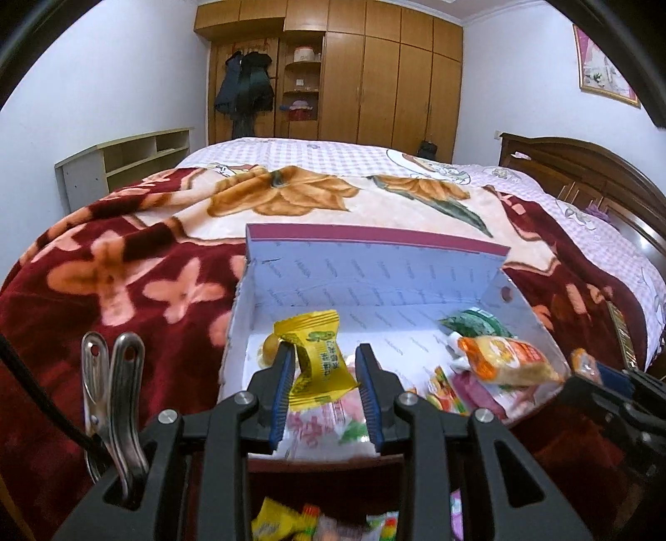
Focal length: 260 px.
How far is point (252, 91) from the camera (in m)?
2.246
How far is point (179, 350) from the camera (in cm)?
19.0
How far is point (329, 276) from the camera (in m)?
0.241
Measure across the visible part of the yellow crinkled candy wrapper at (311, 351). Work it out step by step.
Actual size: about 4.4 cm
Endpoints: (301, 314), (325, 402)
Apparent size = sqrt((325 - 301)^2 + (402 - 314)^2) = 91 px
